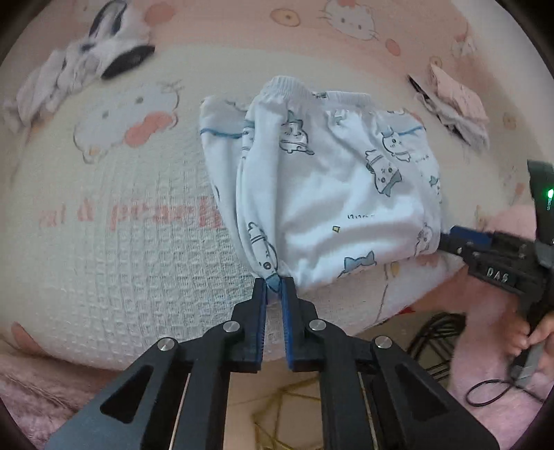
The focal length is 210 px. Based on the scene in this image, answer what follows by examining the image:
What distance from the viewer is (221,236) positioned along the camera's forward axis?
137mm

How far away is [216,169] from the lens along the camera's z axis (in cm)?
13.9

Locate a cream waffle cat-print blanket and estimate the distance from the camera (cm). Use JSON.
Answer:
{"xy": [139, 242], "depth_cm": 12.3}

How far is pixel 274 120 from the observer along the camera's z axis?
0.145m

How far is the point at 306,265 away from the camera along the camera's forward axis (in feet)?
0.412

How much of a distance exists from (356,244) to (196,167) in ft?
0.420

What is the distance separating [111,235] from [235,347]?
12.0 cm

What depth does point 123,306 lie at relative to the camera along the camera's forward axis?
10.8 cm

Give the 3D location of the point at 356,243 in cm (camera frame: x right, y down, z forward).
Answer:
(5.4, 0.9, 13.2)

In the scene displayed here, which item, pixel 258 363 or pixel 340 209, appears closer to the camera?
pixel 258 363

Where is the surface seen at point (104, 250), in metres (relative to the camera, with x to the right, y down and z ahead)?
(-0.120, 0.014, 0.115)

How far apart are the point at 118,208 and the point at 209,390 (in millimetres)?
140

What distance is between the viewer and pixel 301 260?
12.6 cm

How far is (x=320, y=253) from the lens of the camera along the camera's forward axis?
0.420ft

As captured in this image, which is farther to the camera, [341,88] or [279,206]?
[341,88]

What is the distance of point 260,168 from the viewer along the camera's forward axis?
133mm

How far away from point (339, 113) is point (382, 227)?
0.114 metres

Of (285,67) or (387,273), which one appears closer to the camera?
(387,273)

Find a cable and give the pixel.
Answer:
(433, 332)
